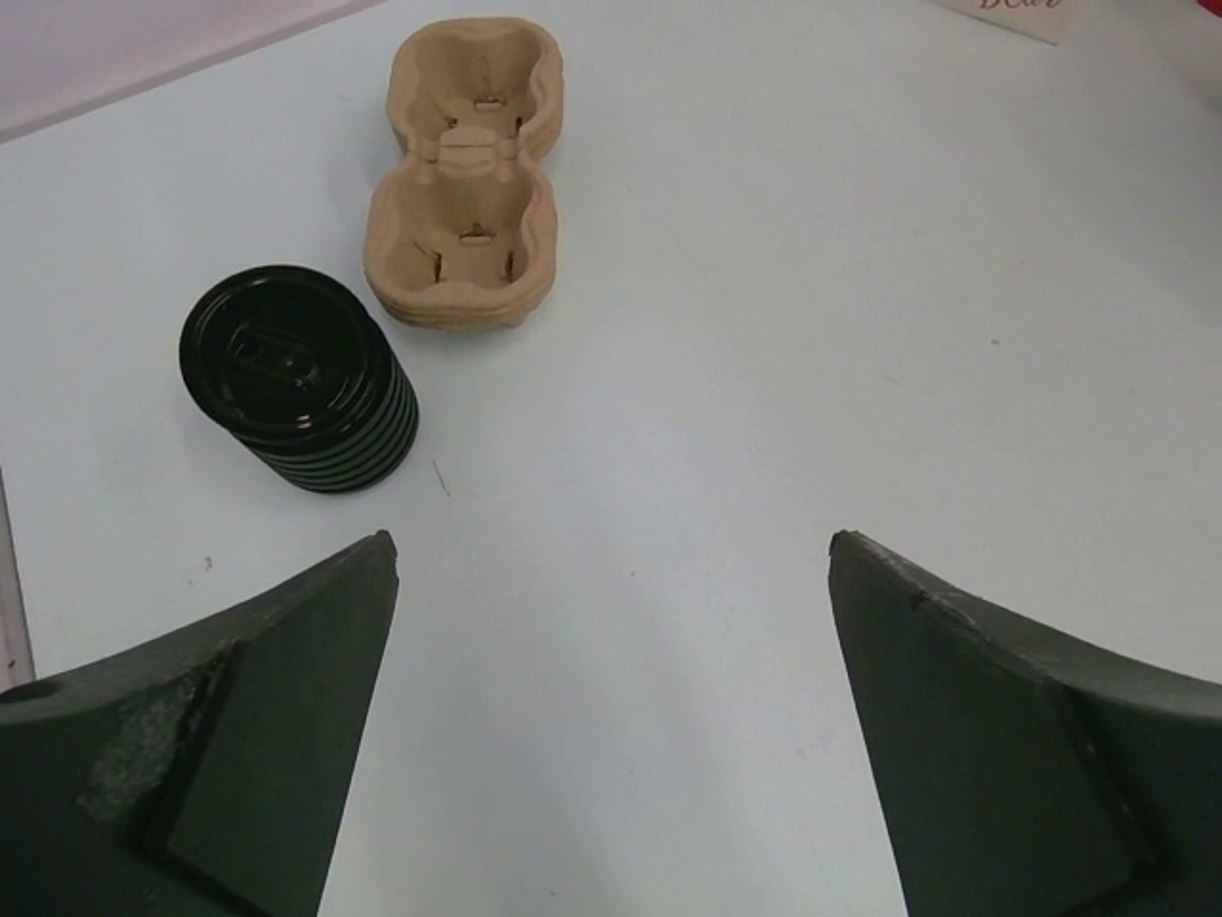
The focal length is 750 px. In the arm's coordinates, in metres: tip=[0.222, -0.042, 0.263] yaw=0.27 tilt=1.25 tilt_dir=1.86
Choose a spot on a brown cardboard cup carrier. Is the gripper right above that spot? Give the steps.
Brown cardboard cup carrier: at (466, 182)
Where the gripper would land: (646, 674)
Error right in the image: about -0.097 m
Error up in the image: about 0.273 m
Image right, in the arm's axes = (cos(yaw), sin(yaw)) = (cos(0.27), sin(0.27)) = (0.964, 0.267)
Image up, in the arm's axes = (-sin(yaw), cos(yaw)) = (-0.267, 0.964)
Move = error right * image right + error up * image up = -0.097 * (0.964, 0.267) + 0.273 * (-0.267, 0.964) = (-0.166, 0.237) m
New position = tip + move = (0.222, -0.042) + (-0.166, 0.237) = (0.056, 0.195) m
Length of the move = sqrt((-0.166)^2 + 0.237^2) = 0.289 m
Lined up (within 0.02 m)? 0.289 >= 0.02, so no
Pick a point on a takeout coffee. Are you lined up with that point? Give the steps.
Takeout coffee: at (300, 383)
Where the gripper would land: (646, 674)
Error right in the image: about -0.164 m
Error up in the image: about 0.134 m
Image right, in the arm's axes = (cos(yaw), sin(yaw)) = (cos(0.27), sin(0.27)) = (0.964, 0.267)
Image up, in the arm's axes = (-sin(yaw), cos(yaw)) = (-0.267, 0.964)
Move = error right * image right + error up * image up = -0.164 * (0.964, 0.267) + 0.134 * (-0.267, 0.964) = (-0.194, 0.085) m
New position = tip + move = (0.222, -0.042) + (-0.194, 0.085) = (0.028, 0.043) m
Length of the move = sqrt((-0.194)^2 + 0.085^2) = 0.212 m
Lined up (within 0.02 m)? 0.212 >= 0.02, so no
